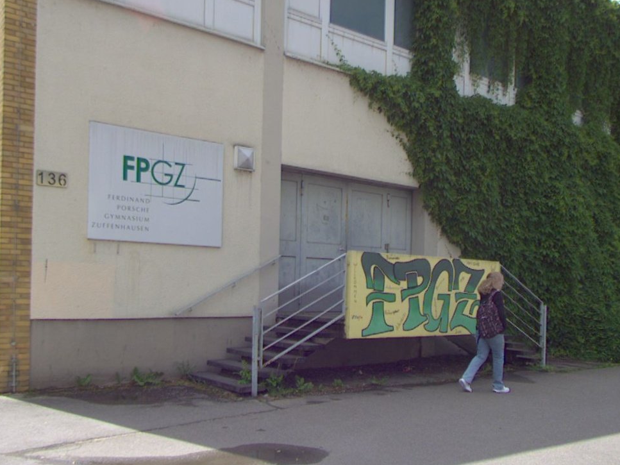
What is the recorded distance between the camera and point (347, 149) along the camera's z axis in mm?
10915

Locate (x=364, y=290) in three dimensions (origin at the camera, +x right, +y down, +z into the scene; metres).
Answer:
(0.73, 0.78, 8.81)

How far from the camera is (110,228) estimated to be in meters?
8.12

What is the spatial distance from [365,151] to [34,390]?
21.5ft

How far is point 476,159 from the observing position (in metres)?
12.6

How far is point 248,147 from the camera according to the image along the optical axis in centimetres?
953

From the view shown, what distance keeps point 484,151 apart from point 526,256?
2418mm

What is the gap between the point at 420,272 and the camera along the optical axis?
9510 mm

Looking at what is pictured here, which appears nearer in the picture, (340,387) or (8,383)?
(8,383)

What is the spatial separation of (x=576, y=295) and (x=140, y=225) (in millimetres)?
9948

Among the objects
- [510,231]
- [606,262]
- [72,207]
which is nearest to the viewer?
[72,207]

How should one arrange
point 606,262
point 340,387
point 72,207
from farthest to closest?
point 606,262
point 340,387
point 72,207

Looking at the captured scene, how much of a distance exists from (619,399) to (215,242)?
19.5ft

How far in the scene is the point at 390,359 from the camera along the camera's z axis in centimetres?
1141

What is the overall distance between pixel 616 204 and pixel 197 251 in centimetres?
1130

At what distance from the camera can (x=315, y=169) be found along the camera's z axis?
35.2 ft

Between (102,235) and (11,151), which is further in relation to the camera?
(102,235)

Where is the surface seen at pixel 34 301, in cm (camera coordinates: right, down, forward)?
(-335, 80, 746)

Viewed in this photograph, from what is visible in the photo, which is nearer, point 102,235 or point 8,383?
point 8,383

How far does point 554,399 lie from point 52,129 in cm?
732

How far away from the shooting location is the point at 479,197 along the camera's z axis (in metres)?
12.7

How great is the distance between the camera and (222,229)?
9.24 metres

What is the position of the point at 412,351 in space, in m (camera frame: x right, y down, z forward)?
(1.88, 2.11, 11.81)
